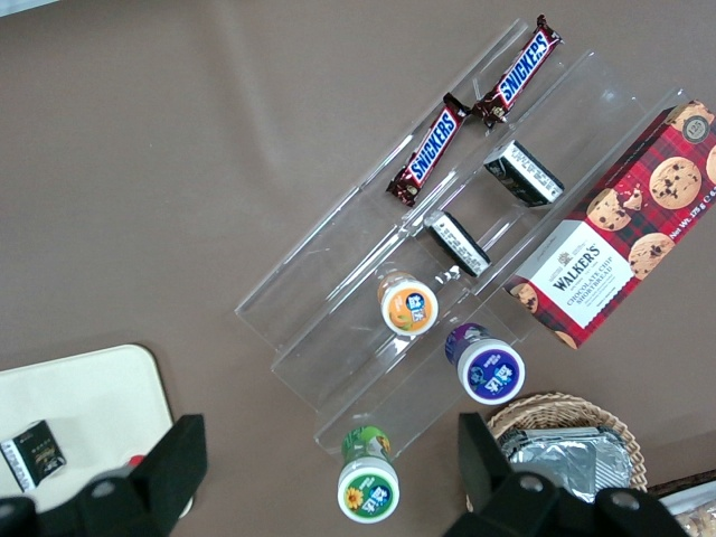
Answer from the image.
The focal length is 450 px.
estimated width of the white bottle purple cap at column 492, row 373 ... 2.0 inches.
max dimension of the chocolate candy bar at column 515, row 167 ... 3.0 inches.
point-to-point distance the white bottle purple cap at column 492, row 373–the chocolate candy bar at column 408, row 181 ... 9.6 inches.
